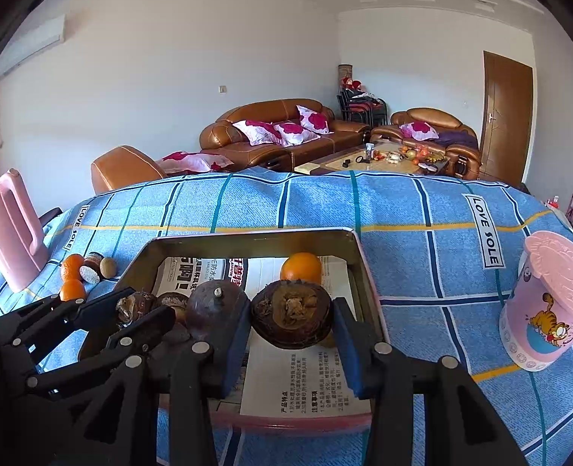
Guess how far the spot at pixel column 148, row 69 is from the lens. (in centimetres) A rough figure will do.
154 cm

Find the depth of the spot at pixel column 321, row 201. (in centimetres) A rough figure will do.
25 cm

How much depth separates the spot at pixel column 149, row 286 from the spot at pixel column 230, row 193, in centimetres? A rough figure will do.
6 cm

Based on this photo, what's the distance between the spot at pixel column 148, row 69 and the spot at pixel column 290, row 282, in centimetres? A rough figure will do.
255 cm

